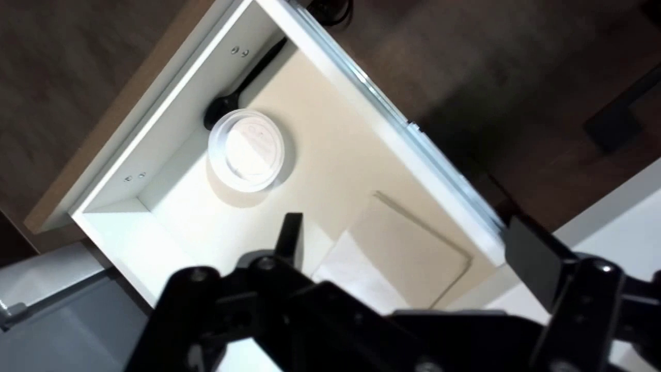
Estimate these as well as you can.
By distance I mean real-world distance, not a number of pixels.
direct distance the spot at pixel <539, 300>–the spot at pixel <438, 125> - 989 millimetres
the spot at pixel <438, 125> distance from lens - 1073 millimetres
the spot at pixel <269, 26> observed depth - 384 millimetres
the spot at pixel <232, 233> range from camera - 468 millimetres
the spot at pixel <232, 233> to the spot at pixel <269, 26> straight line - 243 millimetres
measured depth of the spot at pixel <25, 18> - 1377 millimetres
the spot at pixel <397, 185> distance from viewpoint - 406 millimetres
